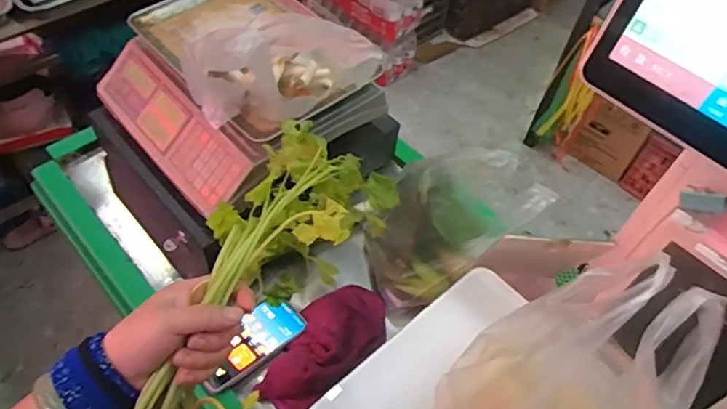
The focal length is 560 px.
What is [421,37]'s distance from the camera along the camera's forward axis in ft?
8.947

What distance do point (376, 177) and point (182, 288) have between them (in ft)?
1.040

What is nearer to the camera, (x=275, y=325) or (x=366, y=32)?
(x=275, y=325)

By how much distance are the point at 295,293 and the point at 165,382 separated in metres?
0.418

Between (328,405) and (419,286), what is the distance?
31.6 cm

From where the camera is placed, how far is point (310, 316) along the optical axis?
0.790m

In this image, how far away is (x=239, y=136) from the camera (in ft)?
2.459

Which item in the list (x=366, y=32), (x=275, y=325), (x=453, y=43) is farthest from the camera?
(x=453, y=43)

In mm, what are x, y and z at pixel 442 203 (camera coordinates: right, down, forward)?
(107, -1, 761)

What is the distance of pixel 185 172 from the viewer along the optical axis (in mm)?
776

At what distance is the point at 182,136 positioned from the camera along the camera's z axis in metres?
0.797

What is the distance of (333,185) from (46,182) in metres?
0.586

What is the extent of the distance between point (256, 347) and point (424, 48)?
2.266m

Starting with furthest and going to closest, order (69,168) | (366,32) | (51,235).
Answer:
(366,32)
(51,235)
(69,168)

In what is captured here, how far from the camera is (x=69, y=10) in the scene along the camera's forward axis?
4.159 feet

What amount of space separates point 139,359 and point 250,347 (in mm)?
346

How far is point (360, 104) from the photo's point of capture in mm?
821

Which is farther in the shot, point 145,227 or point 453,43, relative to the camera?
point 453,43

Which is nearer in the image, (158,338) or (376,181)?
(158,338)

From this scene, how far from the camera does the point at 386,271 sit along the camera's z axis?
0.805 meters

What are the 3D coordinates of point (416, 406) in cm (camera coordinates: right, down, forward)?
(4.8, 18.4, 51.1)

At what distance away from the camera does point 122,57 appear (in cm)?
86.1

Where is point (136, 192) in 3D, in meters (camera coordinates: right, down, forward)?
(-0.358, -0.020, 0.872)
